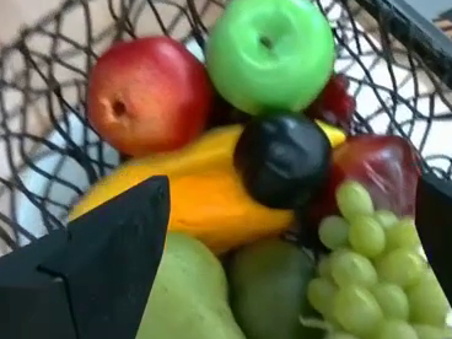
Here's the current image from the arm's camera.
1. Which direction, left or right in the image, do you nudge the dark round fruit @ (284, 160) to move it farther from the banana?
right
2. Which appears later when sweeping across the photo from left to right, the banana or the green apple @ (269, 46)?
the green apple
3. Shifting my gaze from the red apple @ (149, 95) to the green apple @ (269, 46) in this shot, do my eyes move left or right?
right
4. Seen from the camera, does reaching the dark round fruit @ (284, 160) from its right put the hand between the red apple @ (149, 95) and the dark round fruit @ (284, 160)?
no
